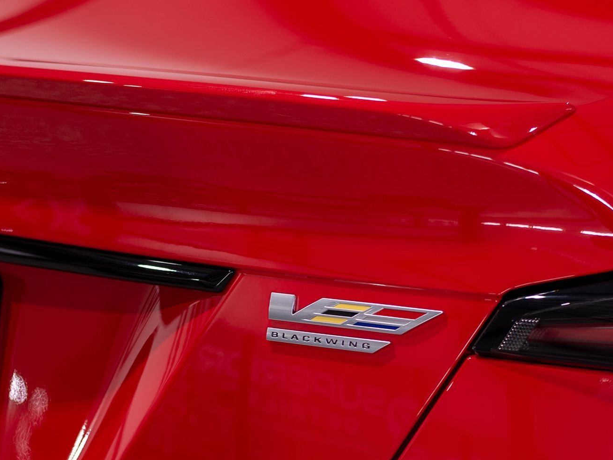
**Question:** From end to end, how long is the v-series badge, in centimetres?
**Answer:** 12.8 centimetres

